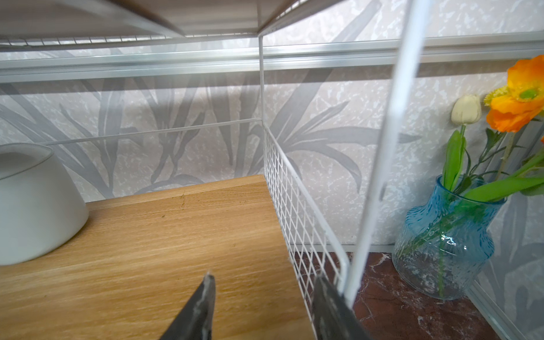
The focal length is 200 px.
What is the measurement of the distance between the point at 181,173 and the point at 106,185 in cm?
18.5

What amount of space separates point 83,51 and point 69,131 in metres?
0.159

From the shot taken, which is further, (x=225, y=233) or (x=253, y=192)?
(x=253, y=192)

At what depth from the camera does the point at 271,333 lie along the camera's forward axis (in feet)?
0.401

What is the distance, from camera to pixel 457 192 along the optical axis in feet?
1.124

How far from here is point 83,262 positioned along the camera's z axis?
0.167m

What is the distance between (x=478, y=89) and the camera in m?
0.343

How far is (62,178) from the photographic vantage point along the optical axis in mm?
187

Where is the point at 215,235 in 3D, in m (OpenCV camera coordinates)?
(-0.056, 0.060, 0.189)

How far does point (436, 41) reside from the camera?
284mm

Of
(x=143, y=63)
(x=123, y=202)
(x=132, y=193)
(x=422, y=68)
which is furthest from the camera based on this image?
(x=132, y=193)

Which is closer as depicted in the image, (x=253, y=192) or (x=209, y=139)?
(x=253, y=192)

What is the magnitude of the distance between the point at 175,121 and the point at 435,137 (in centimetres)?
49.4

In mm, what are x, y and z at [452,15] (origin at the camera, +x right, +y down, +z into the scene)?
(261, -210, 299)

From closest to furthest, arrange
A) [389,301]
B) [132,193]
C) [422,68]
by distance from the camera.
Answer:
[422,68] < [389,301] < [132,193]

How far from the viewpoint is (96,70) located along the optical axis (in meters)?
0.308

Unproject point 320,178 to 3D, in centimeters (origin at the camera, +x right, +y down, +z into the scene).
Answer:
(10.4, 1.6, 42.8)

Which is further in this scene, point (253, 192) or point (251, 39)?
point (251, 39)

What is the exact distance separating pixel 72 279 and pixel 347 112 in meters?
0.410

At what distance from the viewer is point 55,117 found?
367mm

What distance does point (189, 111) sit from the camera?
0.365 meters

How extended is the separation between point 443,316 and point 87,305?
1.666 feet

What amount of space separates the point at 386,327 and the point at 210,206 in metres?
0.359
